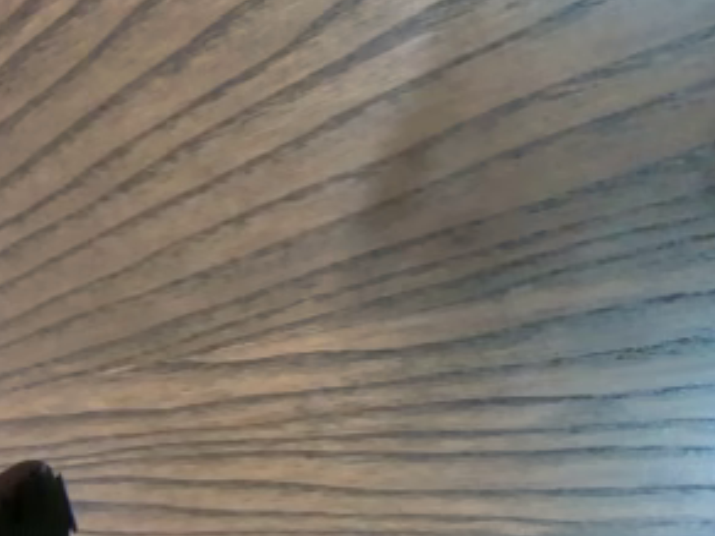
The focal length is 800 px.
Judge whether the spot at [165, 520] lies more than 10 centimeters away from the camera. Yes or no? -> yes
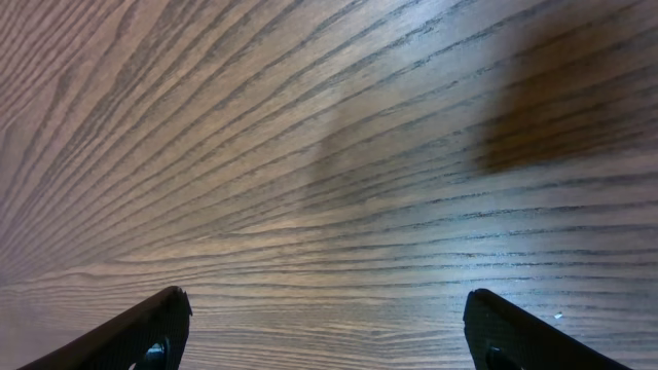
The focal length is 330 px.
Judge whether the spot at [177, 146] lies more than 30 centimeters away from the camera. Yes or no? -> no
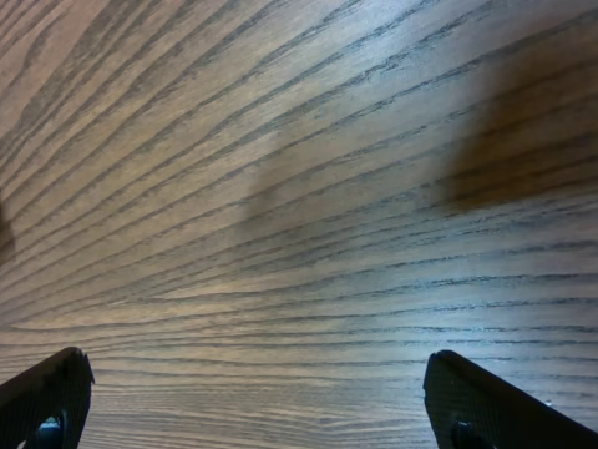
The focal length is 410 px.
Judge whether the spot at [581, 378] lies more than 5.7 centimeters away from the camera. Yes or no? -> yes
